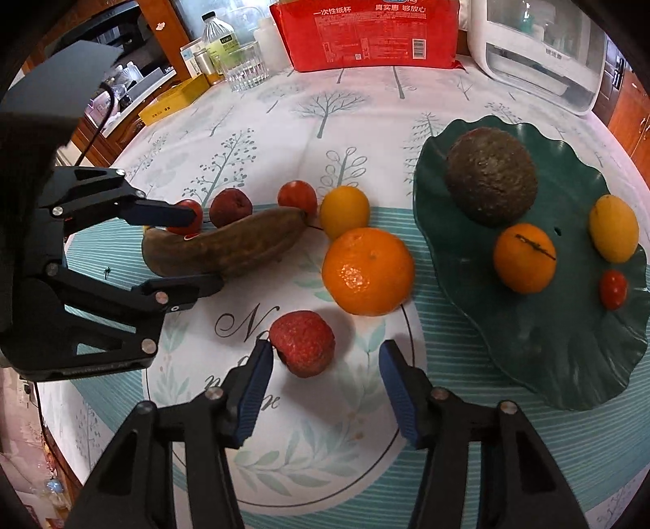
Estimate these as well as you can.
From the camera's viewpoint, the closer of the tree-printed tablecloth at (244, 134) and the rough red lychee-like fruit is the rough red lychee-like fruit.
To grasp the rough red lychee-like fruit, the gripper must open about 2.8 cm.
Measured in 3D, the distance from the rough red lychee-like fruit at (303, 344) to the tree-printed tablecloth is 25.9 cm.
